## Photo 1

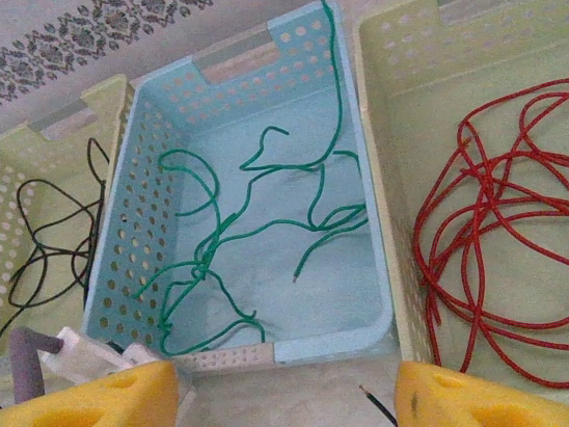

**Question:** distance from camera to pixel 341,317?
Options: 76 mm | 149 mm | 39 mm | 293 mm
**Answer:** 293 mm

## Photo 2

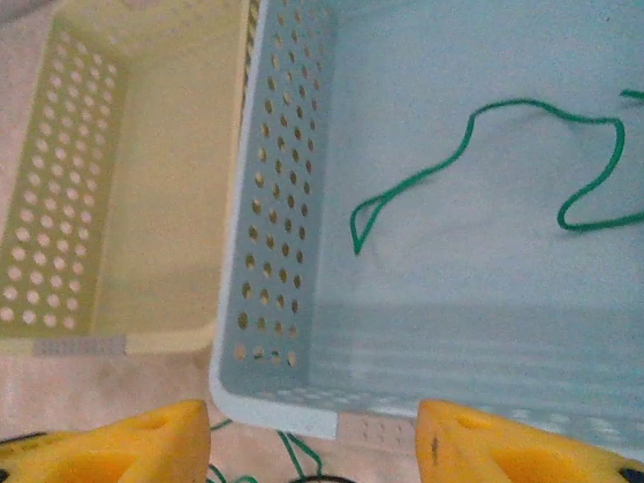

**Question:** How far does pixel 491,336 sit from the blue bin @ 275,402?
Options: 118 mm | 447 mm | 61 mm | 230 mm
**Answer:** 118 mm

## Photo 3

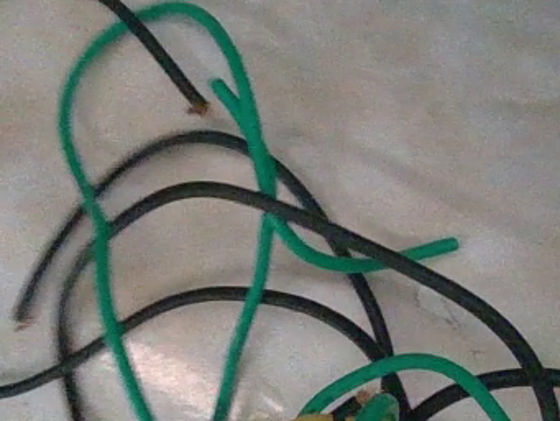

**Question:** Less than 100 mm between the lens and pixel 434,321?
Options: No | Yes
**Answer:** No

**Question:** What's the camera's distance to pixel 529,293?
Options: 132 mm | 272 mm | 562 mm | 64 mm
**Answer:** 132 mm

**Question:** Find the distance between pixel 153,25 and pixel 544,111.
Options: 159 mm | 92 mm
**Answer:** 92 mm

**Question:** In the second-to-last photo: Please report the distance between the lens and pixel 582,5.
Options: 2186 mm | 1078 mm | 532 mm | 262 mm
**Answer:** 262 mm

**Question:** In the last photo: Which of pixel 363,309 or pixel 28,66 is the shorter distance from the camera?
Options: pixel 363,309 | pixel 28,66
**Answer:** pixel 363,309

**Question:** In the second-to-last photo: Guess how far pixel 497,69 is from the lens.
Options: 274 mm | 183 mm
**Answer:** 274 mm

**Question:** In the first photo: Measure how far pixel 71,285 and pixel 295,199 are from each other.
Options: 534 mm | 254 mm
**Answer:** 254 mm

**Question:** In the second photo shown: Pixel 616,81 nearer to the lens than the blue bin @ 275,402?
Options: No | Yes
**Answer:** No

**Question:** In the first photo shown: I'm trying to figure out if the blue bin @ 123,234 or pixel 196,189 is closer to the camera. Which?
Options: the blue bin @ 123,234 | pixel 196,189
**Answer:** the blue bin @ 123,234

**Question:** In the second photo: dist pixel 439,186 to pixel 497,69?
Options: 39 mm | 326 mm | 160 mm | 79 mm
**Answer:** 79 mm

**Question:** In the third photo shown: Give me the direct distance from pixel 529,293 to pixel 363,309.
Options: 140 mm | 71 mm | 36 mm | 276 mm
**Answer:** 36 mm

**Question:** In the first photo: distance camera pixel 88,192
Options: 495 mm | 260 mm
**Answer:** 495 mm

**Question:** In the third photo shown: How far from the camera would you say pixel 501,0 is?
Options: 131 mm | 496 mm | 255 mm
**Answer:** 131 mm

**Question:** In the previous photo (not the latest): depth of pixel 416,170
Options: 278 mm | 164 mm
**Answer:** 278 mm

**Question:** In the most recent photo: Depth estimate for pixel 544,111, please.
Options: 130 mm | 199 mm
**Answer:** 130 mm

